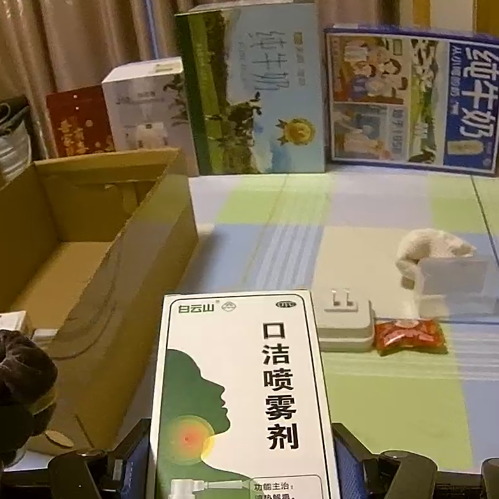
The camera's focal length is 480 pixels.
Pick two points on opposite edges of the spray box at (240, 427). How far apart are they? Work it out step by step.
Actual size ≈ 4.8 cm
Edge pixels: (152, 422), (331, 434)
Size in pixels = sqrt((331 - 152)^2 + (434 - 422)^2) = 179 px
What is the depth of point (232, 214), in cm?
64.4
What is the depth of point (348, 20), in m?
1.31
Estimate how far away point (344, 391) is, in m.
0.40
